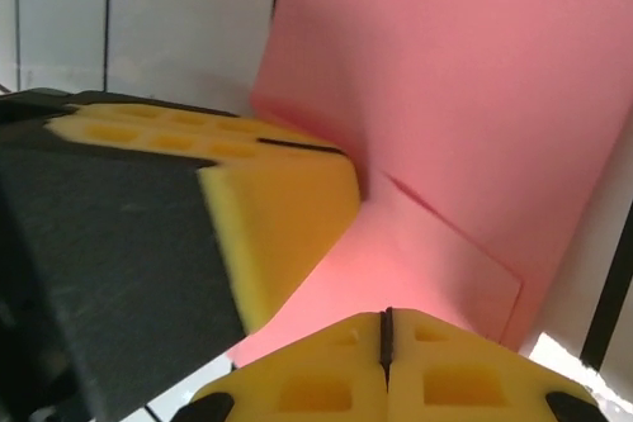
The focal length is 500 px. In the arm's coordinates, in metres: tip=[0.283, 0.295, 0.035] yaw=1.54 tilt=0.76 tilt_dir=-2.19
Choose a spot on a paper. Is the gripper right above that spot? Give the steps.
Paper: at (504, 36)
Going straight down, the gripper lands at: (451, 302)
Error right in the image: about 0.013 m
Error up in the image: about 0.056 m
Image right, in the arm's axes = (cos(yaw), sin(yaw)) = (cos(1.54), sin(1.54)) = (0.031, 1.000)
Image up, in the arm's axes = (-sin(yaw), cos(yaw)) = (-1.000, 0.031)
Move = error right * image right + error up * image up = 0.013 * (0.031, 1.000) + 0.056 * (-1.000, 0.031) = (-0.056, 0.015) m
New position = tip + move = (0.283, 0.295) + (-0.056, 0.015) = (0.227, 0.310) m
Distance to move = sqrt((-0.056)^2 + 0.015^2) = 0.058 m
Lined up (within 0.02 m)? 0.058 >= 0.02, so no
